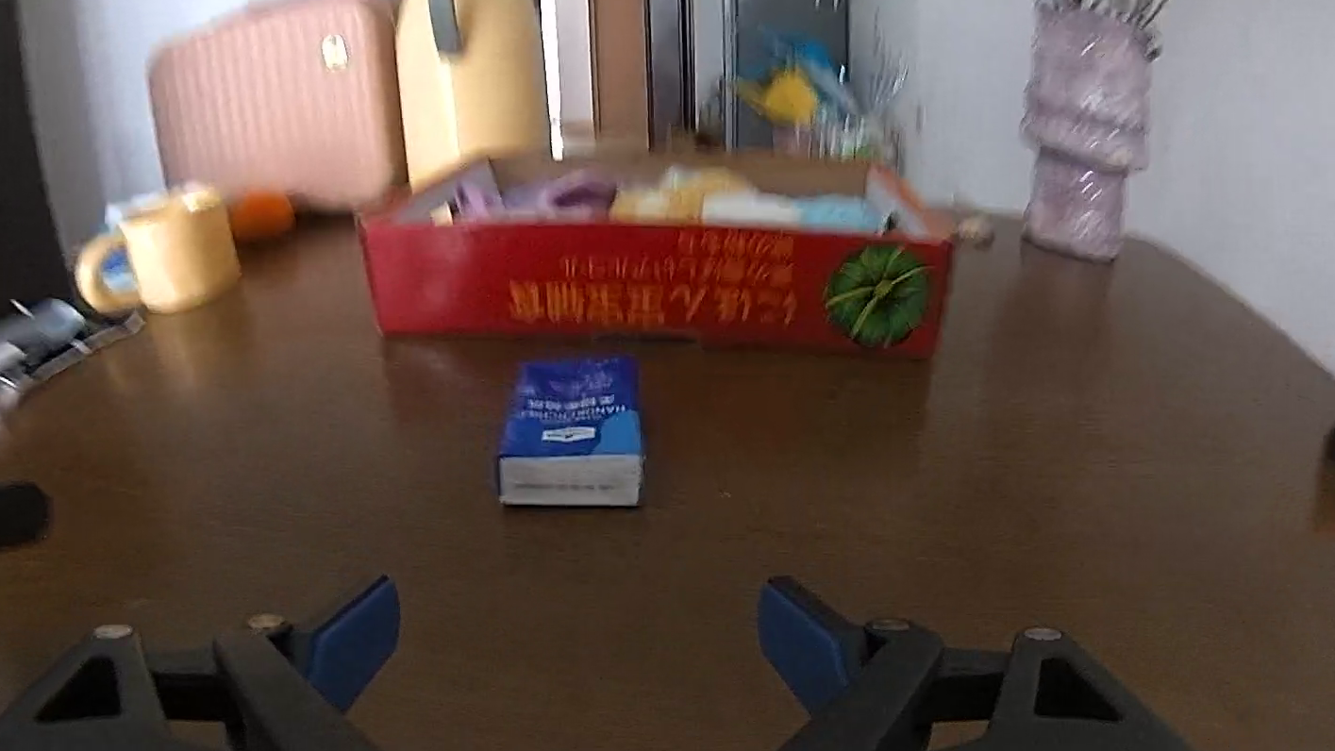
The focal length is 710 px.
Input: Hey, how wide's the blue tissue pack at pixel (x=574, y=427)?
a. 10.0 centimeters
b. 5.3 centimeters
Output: b. 5.3 centimeters
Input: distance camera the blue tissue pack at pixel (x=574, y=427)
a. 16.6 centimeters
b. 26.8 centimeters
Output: b. 26.8 centimeters
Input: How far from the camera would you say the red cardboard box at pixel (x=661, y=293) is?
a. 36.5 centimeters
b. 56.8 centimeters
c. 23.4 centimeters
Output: a. 36.5 centimeters
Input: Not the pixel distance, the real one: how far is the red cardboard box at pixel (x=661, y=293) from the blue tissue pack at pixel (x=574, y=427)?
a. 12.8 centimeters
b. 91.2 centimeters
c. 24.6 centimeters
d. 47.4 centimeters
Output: a. 12.8 centimeters
